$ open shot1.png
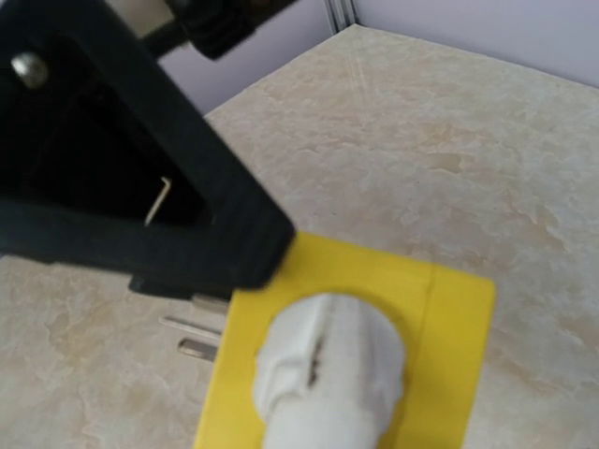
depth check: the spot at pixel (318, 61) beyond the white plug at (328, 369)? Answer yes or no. Yes.
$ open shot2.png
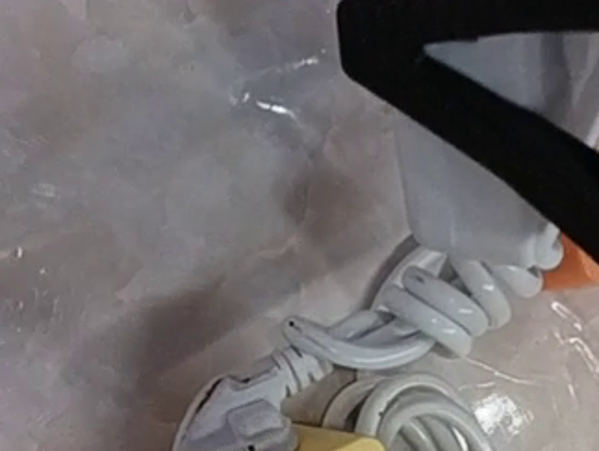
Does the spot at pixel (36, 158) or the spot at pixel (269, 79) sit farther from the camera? The spot at pixel (269, 79).
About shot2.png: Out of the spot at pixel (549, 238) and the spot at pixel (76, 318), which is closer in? The spot at pixel (549, 238).
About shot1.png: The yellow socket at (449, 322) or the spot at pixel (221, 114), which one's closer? The yellow socket at (449, 322).
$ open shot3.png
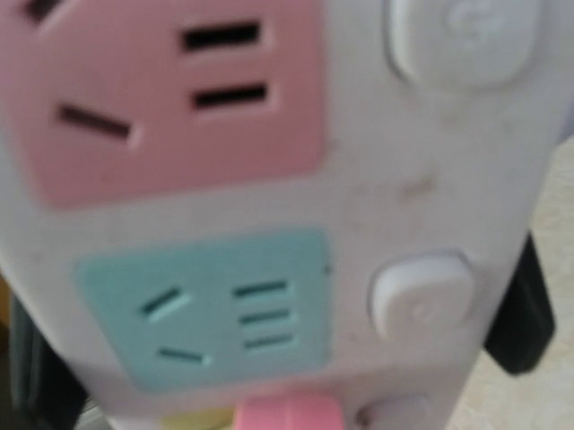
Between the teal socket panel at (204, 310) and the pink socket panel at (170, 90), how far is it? About 1.2 inches.
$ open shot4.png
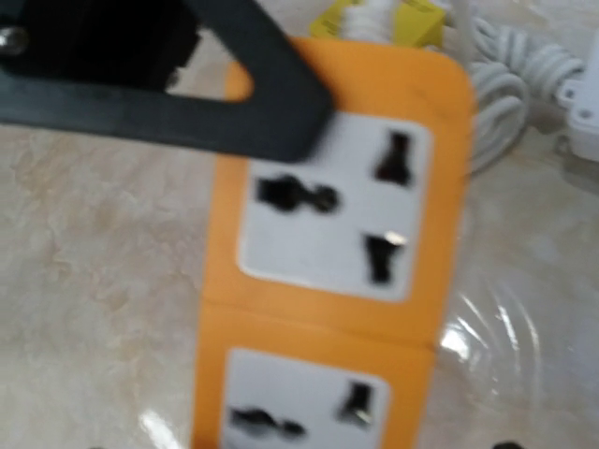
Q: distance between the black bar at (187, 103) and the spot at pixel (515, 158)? About 9.1 inches.
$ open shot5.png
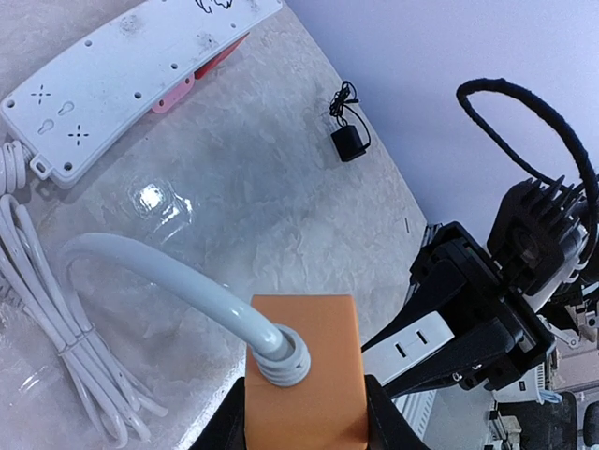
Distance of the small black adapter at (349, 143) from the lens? About 19.7 inches.
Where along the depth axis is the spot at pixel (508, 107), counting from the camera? About 21.1 inches.
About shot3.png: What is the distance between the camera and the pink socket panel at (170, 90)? About 1.6 inches.
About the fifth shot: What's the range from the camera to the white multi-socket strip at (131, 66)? About 8.0 inches.
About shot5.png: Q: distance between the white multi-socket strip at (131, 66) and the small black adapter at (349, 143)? About 14.0 inches.
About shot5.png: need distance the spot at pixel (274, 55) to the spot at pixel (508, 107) About 17.9 inches.
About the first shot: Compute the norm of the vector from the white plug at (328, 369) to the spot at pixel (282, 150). About 17.9 inches.
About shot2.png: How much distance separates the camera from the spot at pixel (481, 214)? About 4.9 inches.
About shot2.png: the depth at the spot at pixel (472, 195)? About 4.8 inches.
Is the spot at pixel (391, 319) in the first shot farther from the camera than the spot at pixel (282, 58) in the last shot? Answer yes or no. No.
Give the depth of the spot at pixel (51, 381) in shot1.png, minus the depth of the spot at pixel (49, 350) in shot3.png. 12.6 inches.
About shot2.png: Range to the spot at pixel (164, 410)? About 7.7 inches.
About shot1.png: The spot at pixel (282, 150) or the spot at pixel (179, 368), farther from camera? The spot at pixel (282, 150).
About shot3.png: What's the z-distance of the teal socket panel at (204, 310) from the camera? About 2.4 inches.
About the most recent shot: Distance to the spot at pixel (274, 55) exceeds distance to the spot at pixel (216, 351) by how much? About 8.3 inches.
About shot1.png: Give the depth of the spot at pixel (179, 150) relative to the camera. About 3.4 inches.
